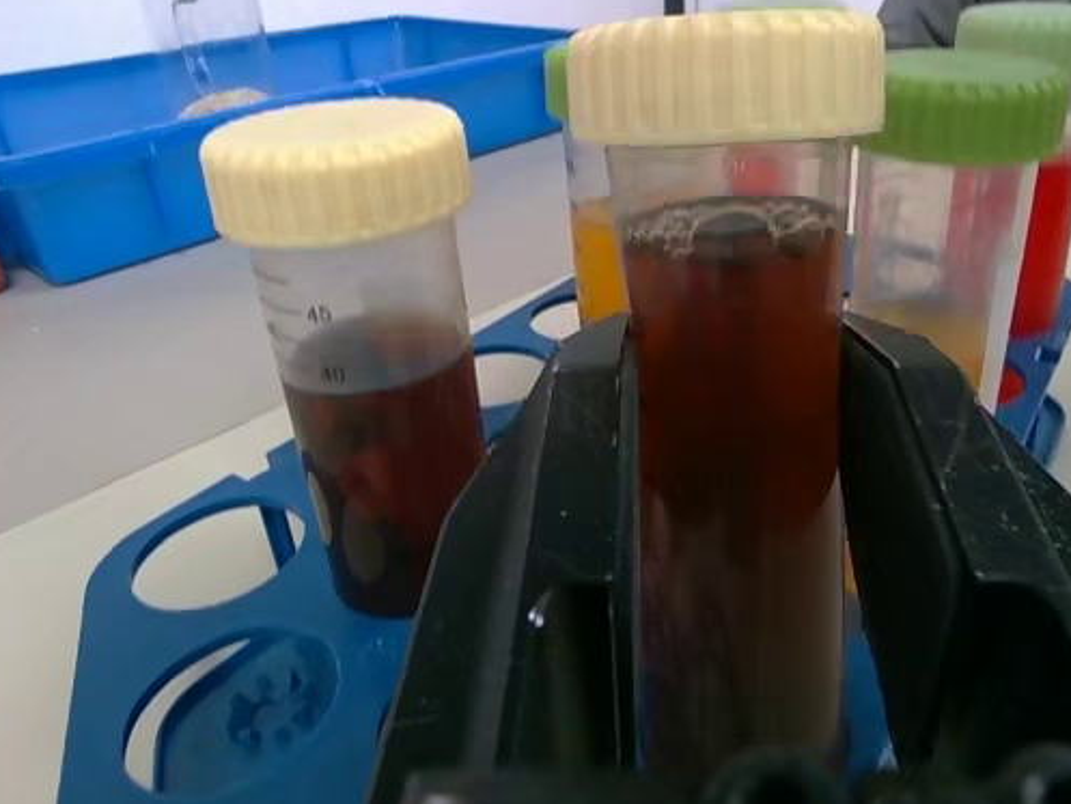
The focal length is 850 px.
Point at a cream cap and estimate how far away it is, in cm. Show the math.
Location: (315, 175)
Edges: (210, 191), (466, 154)
Span in pixels = √((466 - 210)² + (191 - 154)²) = 259 px
Real span ≈ 3.2 cm
Depth = focal length × real span / span in pixels = 850 × 3.2 / 259 = 10.5 cm
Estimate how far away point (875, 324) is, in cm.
9.1
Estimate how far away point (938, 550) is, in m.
0.062
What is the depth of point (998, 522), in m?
0.062
